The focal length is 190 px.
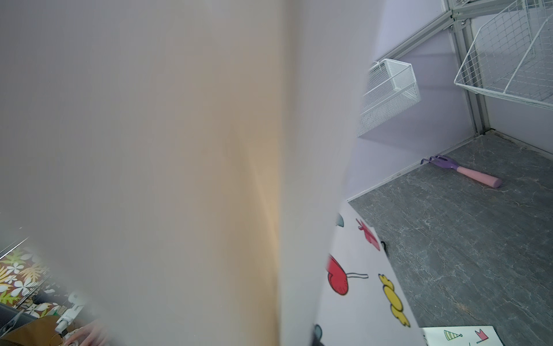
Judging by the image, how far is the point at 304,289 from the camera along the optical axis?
6.5 centimetres

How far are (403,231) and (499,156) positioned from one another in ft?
1.137

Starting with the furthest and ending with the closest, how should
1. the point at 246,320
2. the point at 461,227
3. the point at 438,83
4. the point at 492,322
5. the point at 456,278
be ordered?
the point at 438,83
the point at 461,227
the point at 456,278
the point at 492,322
the point at 246,320

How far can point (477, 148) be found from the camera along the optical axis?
2.055 ft

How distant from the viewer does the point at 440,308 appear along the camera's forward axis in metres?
0.429

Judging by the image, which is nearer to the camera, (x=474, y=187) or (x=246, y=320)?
(x=246, y=320)

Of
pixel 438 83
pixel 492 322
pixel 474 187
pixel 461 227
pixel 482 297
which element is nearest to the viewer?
pixel 492 322

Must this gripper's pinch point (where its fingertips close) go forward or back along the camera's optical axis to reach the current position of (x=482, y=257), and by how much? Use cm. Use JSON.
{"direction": "forward", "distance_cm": 34.7}

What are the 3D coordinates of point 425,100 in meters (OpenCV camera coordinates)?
(0.497, -0.212, 0.653)

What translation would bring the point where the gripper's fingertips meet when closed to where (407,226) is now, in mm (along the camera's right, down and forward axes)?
(396, 115, 499)

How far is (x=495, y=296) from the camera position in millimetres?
392

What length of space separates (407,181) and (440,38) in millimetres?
423

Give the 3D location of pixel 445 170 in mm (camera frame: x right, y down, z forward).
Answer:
(556, 8, 643)

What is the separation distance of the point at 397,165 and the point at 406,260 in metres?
0.352

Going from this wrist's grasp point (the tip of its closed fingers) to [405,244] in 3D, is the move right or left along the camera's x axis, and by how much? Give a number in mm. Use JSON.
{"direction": "right", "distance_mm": 367}

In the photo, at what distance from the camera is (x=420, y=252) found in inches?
20.72

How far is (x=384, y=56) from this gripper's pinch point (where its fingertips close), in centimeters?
71.2

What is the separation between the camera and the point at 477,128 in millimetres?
664

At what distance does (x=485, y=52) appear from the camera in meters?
0.521

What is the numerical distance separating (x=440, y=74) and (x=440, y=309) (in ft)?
2.032

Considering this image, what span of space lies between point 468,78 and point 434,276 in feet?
1.849

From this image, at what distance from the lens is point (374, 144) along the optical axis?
0.732 meters

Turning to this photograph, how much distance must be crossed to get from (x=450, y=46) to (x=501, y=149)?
326 mm

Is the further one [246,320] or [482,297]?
[482,297]

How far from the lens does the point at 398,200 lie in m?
0.672

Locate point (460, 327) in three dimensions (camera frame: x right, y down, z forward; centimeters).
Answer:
(36.7, 29.8, 38.9)

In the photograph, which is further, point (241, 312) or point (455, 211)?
point (455, 211)
